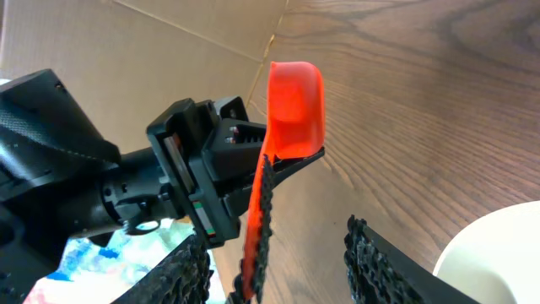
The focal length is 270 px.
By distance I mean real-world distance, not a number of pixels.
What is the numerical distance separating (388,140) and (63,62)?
2.401 ft

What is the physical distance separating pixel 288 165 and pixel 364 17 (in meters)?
0.418

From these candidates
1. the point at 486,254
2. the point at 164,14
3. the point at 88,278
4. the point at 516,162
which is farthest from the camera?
the point at 88,278

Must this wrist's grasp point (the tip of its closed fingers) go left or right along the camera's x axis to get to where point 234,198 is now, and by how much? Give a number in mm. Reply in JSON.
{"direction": "left", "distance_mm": 21}

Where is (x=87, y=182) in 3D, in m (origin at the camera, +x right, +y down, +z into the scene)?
(-0.127, 0.023, 0.191)

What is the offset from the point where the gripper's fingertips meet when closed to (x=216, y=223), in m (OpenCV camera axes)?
(-0.034, 0.014, 0.091)

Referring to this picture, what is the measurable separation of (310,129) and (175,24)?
667mm

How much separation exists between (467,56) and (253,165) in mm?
305

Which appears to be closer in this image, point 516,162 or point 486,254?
point 486,254

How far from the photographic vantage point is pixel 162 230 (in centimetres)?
93.6

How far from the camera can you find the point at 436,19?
1.186 feet

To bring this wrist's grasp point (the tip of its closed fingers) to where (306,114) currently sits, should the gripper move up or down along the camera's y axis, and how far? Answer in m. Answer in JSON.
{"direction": "up", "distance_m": 0.055}

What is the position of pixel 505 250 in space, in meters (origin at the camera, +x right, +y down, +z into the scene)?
(0.176, 0.074, 0.200)

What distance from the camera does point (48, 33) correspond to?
614 mm

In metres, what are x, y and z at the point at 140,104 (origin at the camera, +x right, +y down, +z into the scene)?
(-0.344, -0.126, 0.739)

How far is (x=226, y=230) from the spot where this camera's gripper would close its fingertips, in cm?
9.9

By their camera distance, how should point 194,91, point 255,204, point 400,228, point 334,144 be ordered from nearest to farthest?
1. point 255,204
2. point 400,228
3. point 334,144
4. point 194,91

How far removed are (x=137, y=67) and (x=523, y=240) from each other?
2.546 ft

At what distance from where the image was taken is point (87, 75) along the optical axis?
670 millimetres

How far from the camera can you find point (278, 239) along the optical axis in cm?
55.8

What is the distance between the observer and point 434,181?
319 mm

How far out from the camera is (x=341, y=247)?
1.363ft

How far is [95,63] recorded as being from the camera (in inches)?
26.24

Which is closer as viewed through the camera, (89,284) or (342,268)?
(342,268)

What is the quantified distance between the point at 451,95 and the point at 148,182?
1.122 ft

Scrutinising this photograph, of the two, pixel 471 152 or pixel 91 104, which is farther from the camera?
pixel 91 104

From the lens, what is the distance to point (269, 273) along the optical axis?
21.99 inches
